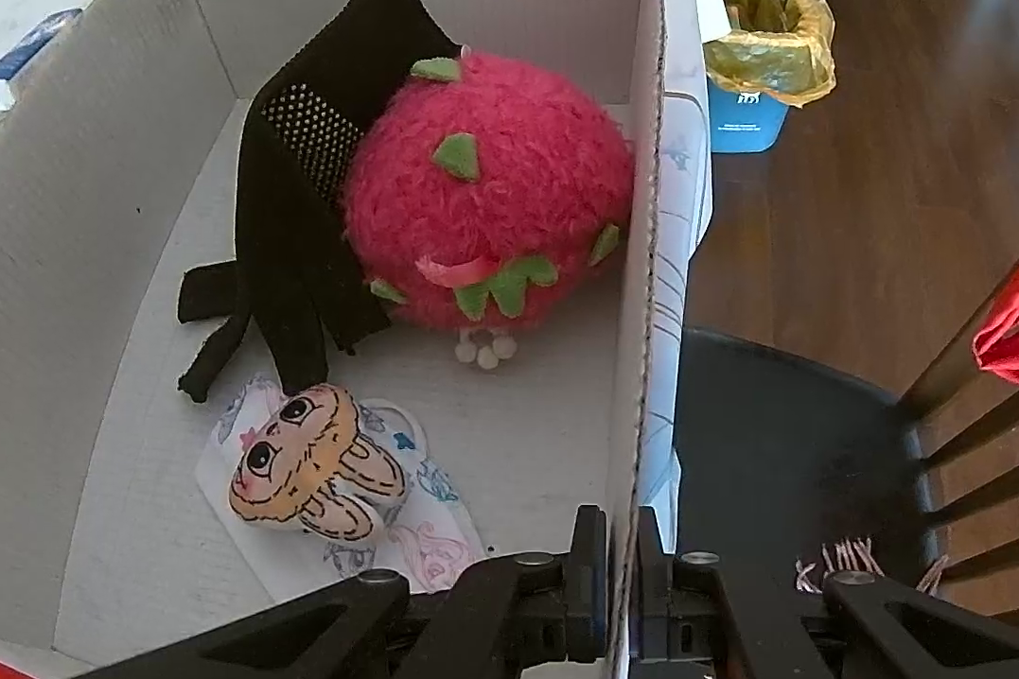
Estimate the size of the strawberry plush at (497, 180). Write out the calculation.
Actual size ≈ 9.0 cm
Opposite edges: (400, 317), (569, 81)
Size in the image = √((569 - 400)² + (317 - 81)²) = 290 px
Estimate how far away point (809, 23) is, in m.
1.074
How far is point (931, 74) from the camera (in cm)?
143.8
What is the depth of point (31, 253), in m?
0.180
